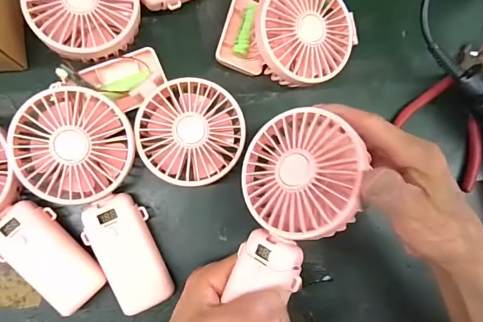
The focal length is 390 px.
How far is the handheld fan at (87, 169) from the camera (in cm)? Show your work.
Opposite edges: (25, 102), (174, 290)
Actual size: about 19.4 cm
Size in the image = sqrt((174 - 25)^2 + (290 - 102)^2) = 240 px
Distance = focal length * actual size / size in the image = 390 * 19.4 / 240 = 31.5 cm
